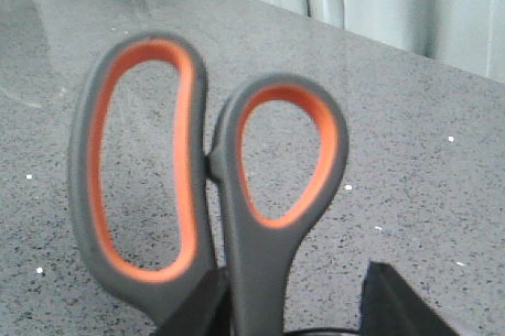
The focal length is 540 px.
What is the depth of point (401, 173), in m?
0.38
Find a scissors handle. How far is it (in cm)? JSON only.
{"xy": [156, 291], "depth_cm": 11.1}
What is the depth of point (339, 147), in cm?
13.2
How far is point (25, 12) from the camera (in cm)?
80.3
